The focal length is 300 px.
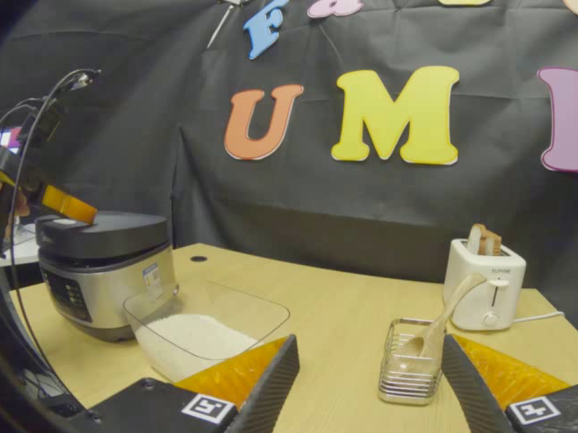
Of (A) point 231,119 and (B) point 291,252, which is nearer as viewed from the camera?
(B) point 291,252

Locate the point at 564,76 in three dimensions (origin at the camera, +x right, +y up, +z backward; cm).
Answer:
(61.7, 41.8, -40.1)

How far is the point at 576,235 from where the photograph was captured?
0.459 meters

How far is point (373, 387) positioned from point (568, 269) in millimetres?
614

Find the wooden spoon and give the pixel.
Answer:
(442, 318)

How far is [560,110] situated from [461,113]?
26.1 centimetres

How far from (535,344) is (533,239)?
33.2 cm

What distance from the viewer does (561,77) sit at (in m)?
0.407

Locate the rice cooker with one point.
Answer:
(100, 269)

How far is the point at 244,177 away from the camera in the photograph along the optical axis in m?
1.031

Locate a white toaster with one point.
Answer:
(486, 288)

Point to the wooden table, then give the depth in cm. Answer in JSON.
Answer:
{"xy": [346, 432], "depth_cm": 23.7}

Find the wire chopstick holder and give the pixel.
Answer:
[410, 373]

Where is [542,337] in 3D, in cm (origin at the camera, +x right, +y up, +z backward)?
(45.5, -25.8, -35.3)

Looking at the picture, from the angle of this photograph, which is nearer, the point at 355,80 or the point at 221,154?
the point at 355,80

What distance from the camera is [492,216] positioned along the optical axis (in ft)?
1.925

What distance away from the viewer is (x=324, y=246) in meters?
0.869

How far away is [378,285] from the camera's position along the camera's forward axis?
2.381ft

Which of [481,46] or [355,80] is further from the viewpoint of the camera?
[355,80]

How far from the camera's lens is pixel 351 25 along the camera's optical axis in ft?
2.647

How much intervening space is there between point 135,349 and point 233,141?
2.876 feet

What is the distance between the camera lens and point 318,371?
36.9 centimetres
